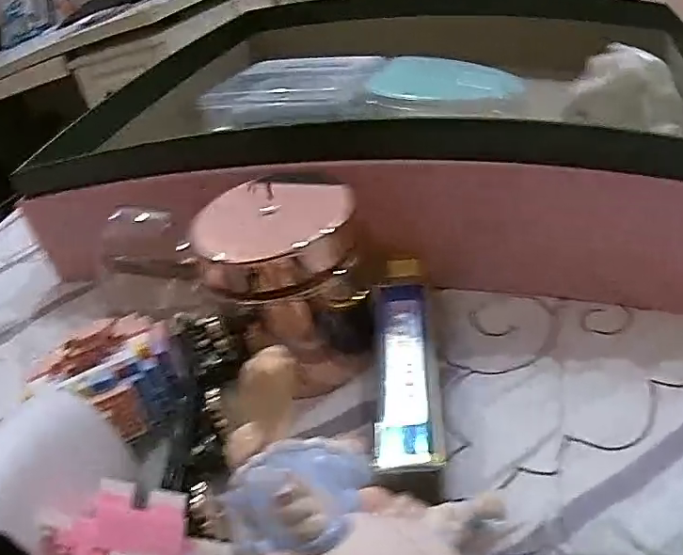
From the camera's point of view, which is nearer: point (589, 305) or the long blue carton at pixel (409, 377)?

The long blue carton at pixel (409, 377).

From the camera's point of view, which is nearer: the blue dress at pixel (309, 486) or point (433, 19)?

The blue dress at pixel (309, 486).

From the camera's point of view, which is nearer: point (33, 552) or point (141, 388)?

Point (33, 552).

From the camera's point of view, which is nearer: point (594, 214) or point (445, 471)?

Point (445, 471).

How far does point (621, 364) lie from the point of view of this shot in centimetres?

About 14.7 cm.

